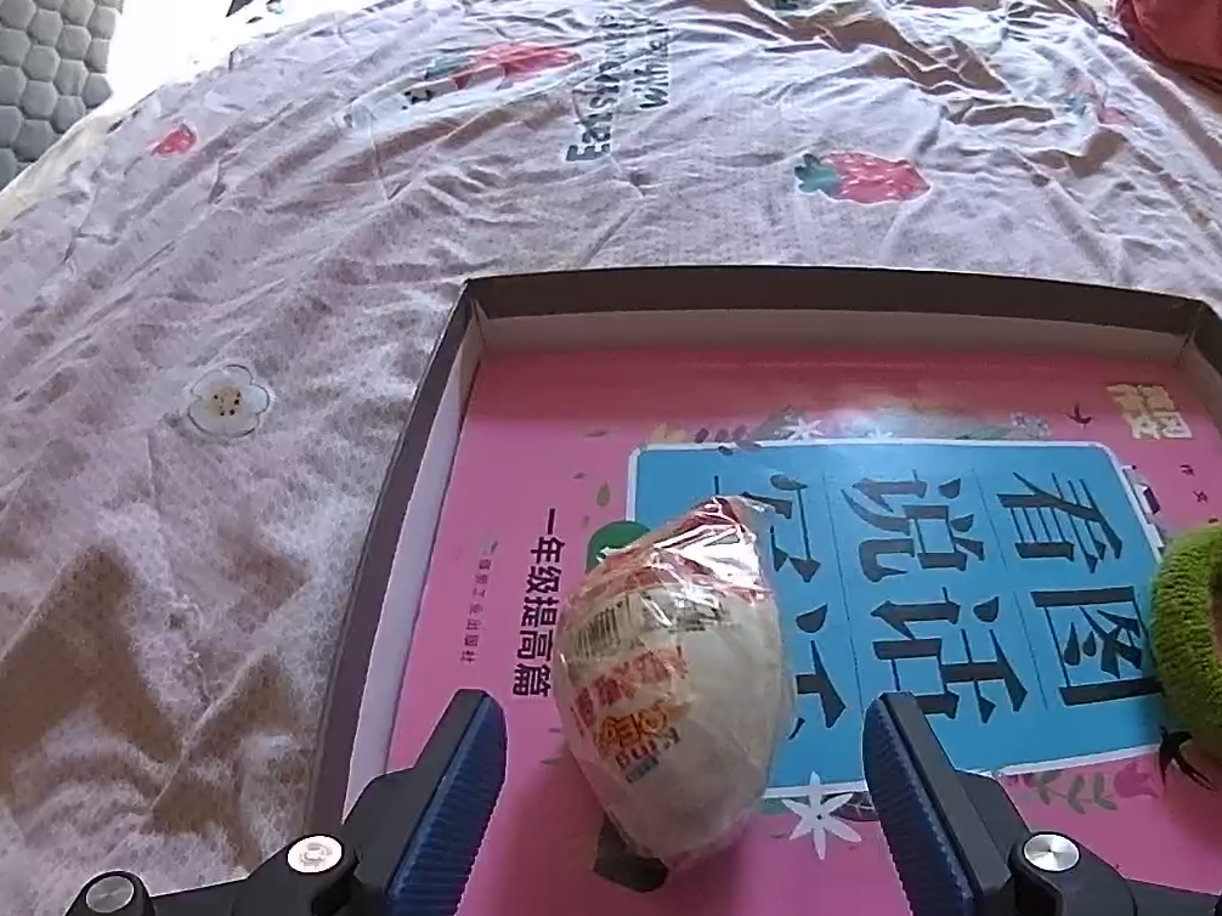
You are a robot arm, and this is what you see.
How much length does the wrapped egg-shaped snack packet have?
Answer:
6.7 centimetres.
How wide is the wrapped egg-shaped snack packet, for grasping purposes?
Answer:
4.6 centimetres.
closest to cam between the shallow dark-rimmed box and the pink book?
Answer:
The pink book.
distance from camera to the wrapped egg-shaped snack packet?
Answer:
13.1 centimetres.
